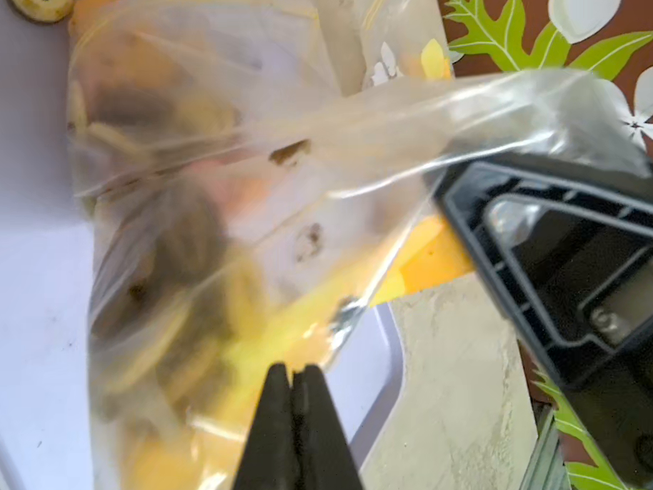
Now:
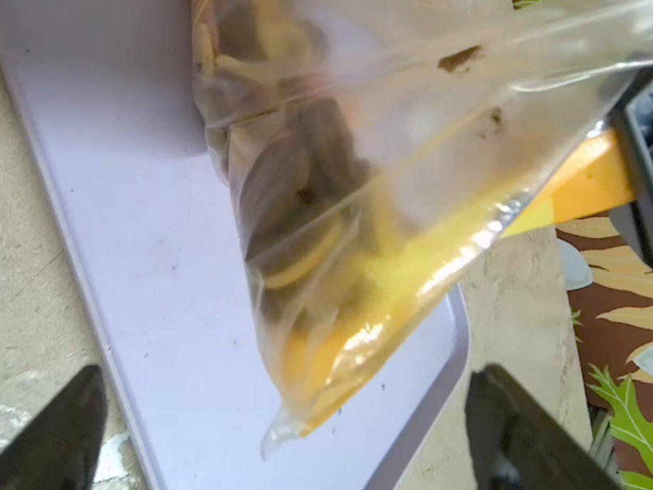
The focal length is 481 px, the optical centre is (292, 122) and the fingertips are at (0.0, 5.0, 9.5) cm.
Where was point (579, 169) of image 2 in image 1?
[418, 248]
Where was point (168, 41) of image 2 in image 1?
[53, 104]
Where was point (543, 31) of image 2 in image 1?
[372, 121]
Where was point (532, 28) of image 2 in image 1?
[363, 117]
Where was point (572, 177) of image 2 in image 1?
[414, 255]
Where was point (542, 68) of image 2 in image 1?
[373, 155]
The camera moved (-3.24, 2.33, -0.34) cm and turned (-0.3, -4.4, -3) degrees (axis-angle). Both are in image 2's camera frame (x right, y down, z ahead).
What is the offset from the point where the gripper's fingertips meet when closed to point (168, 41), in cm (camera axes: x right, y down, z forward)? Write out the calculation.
Match in image 1: (53, 104)
Lens distortion: small
Without the rotation = (53, 104) rotated by (0.3, 4.4, 3) degrees = (99, 91)
Parallax in x = 99 - 168 = -69 px
Pixels from centre = 99 - 292 = -193 px
Depth = (focal length * move right - pixels from centre * move ahead) / parallax = (481 * (-3.24) - (-193) * (-0.34)) / (-69) = (-1558.44 - 65.62) / (-69) = -1624.06 / (-69) = 23.5 cm
Right of the camera ≈ -6.0 cm
Down from the camera ≈ -3.7 cm
Offset = (right, down, depth) - fingertips = (-6.0, -3.7, 23.5) - (0.0, 5.0, 9.5) = (-6.0, -8.7, 14.0) cm
Between the fingers? no
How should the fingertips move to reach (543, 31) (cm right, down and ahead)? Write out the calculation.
Match in image 1: (372, 121)
Lens distortion: small
Without the rotation = (372, 121) rotated by (0.3, 4.4, 3) degrees = (411, 124)
Parallax in x = 411 - 543 = -132 px
Pixels from centre = 411 - 292 = 119 px
Depth = (focal length * move right - pixels from centre * move ahead) / parallax = (481 * (-3.24) - 119 * (-0.34)) / (-132) = (-1558.44 - (-40.46)) / (-132) = -1517.98 / (-132) = 11.5 cm
Right of the camera = (x - centre x) * depth / focal length = (543 - 292) * 11.5 / 481 = 6.0 cm
Down from the camera = (y - centre y) * depth / focal length = (31 - 122) * 11.5 / 481 = -2.2 cm
Offset = (right, down, depth) - fingertips = (6.0, -2.2, 11.5) - (0.0, 5.0, 9.5) = (6.0, -7.2, 2.0) cm
Between the fingers? no
